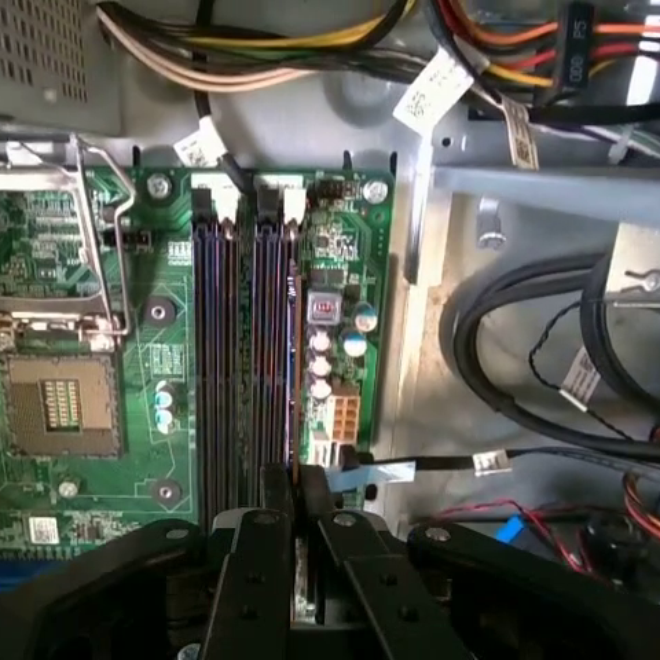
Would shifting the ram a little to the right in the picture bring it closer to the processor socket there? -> No
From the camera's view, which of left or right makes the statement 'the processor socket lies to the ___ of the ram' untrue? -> Right
